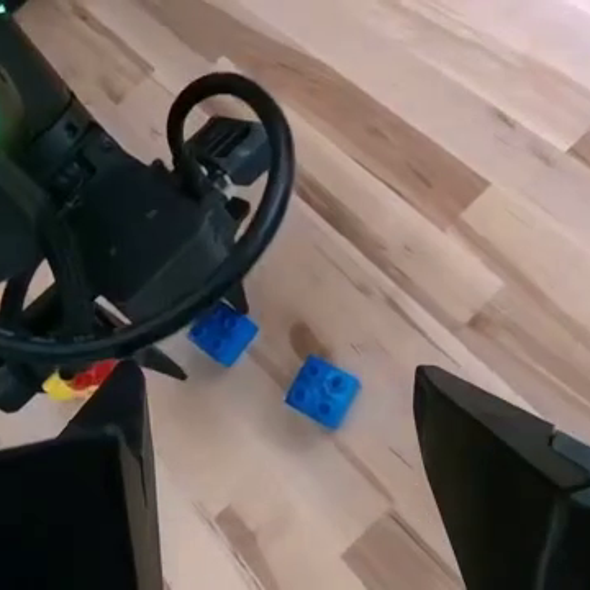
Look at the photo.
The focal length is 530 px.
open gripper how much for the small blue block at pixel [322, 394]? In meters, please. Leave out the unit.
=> 0.033
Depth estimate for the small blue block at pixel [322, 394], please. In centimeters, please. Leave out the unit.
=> 29.9
